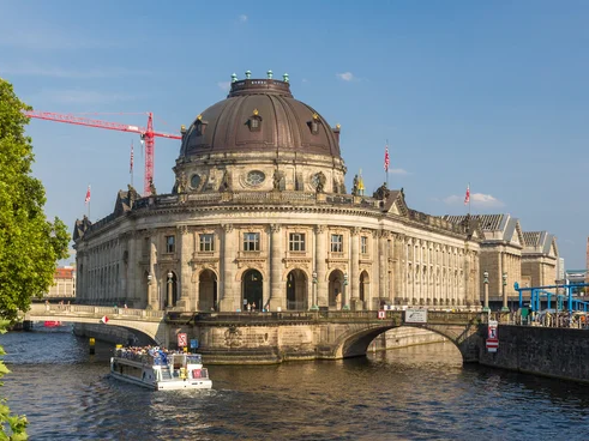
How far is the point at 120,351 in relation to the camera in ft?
245

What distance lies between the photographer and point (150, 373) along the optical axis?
67.2 metres

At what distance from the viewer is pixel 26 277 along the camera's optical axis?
41.6 metres

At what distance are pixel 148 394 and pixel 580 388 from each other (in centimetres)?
3031

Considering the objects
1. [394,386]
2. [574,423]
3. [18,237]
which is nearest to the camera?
[18,237]

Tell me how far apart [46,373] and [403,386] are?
3032cm

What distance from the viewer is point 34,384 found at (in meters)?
68.4

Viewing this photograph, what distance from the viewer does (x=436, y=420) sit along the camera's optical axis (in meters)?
53.6

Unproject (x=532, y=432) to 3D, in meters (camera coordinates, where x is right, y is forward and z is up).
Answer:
(13.01, 49.95, -11.60)

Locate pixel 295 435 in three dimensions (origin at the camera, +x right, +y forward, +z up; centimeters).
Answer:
(6, 4876, -1157)

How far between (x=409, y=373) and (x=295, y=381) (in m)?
12.6

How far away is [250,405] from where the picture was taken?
58.0 m

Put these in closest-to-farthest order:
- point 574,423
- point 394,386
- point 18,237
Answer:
1. point 18,237
2. point 574,423
3. point 394,386

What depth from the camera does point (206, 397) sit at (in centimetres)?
6190

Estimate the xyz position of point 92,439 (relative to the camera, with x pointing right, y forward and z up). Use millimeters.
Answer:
(-10630, 47648, -11548)

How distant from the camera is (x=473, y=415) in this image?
55.4 m

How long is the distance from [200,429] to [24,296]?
13.5 m

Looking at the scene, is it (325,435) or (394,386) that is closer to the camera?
(325,435)

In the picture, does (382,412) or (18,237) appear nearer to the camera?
(18,237)

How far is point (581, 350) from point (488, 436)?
799 inches

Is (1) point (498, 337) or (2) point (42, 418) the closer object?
(2) point (42, 418)

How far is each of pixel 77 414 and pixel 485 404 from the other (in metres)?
26.0

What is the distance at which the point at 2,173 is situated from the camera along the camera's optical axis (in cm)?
4296
